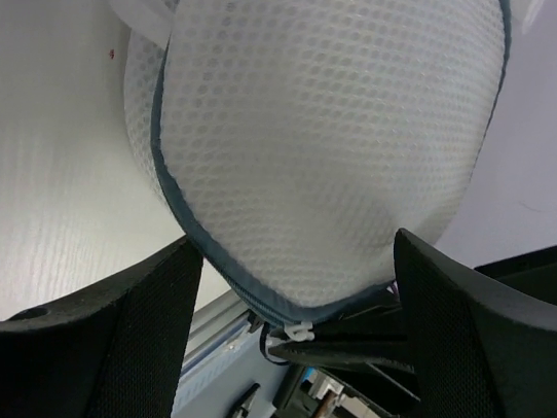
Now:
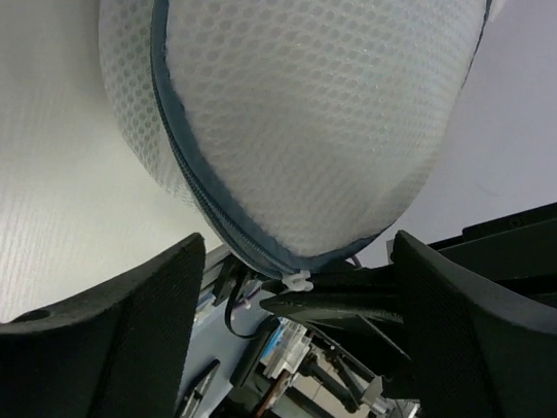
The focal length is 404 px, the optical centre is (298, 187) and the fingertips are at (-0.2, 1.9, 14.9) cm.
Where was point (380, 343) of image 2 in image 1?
[392, 386]
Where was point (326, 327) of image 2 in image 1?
[337, 370]
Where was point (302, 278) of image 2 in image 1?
[304, 329]
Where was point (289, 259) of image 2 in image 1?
[289, 312]
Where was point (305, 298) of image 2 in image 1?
[308, 346]
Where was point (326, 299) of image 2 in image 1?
[328, 347]
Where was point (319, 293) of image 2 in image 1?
[321, 342]
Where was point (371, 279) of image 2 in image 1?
[372, 326]
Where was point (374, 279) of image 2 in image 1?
[375, 326]
